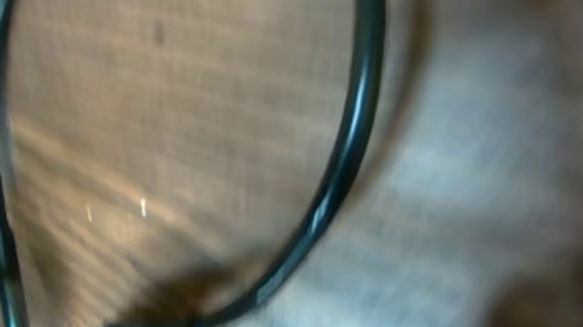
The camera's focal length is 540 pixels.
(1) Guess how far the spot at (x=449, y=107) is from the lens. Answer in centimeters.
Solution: ~10.3 cm
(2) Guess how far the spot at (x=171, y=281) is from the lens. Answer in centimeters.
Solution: ~13.3 cm
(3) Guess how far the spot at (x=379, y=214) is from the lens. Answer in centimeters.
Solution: ~11.1 cm
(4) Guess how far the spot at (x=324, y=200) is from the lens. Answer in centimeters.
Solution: ~11.4 cm
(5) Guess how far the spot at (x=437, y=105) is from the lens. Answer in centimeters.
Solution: ~10.4 cm
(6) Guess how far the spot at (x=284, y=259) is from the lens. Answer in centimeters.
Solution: ~12.0 cm
